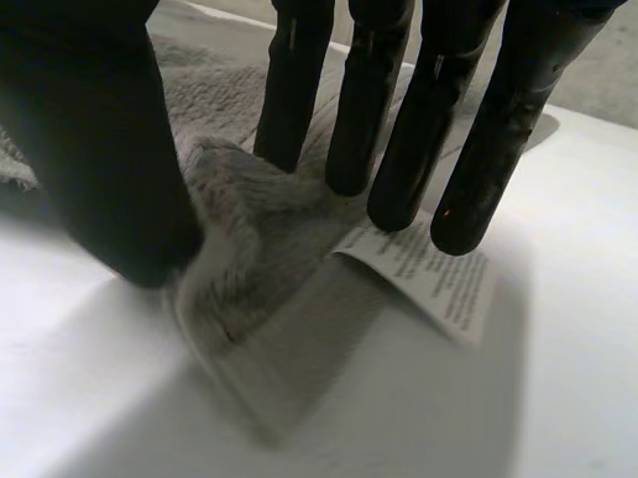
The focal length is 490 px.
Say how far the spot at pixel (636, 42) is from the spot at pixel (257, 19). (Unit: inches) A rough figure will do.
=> Straight line: 17 inches.
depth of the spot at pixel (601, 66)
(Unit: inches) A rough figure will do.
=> Looks like 20 inches.
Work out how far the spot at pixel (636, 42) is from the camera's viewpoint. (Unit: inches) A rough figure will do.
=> It's about 20 inches away.
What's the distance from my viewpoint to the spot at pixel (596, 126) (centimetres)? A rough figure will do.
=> The camera is 49 centimetres from the spot at pixel (596, 126).
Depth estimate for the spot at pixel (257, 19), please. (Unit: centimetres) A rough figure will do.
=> About 66 centimetres.
